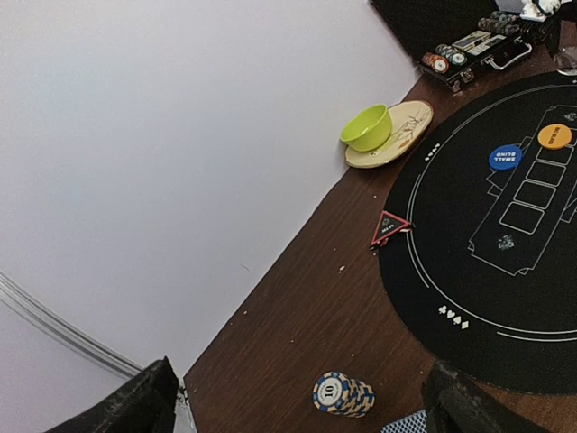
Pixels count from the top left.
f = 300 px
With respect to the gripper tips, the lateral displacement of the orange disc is 0.328 m to the right.
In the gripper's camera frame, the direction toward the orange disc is up.
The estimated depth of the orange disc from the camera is 0.279 m.
